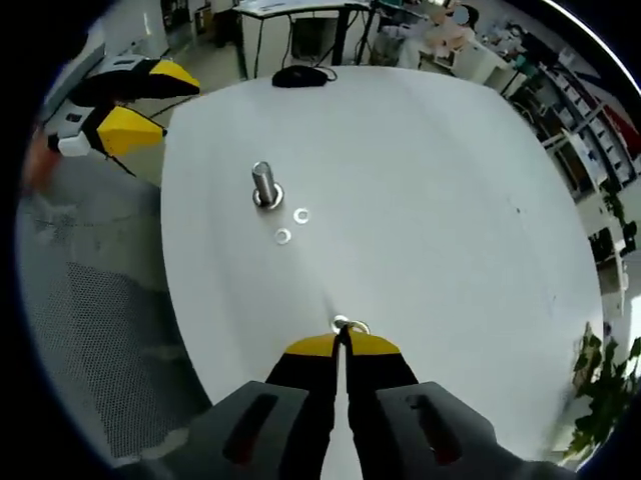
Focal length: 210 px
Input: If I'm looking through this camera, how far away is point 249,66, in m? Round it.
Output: 1.35 metres, roughly.
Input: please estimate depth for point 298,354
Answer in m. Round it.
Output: Estimated at 0.08 metres.
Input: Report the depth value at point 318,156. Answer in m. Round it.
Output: Point 318,156 sits about 0.28 metres away.
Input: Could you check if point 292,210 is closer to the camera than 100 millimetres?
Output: no
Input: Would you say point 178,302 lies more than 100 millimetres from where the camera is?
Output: yes
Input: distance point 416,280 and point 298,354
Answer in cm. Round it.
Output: roughly 18 centimetres
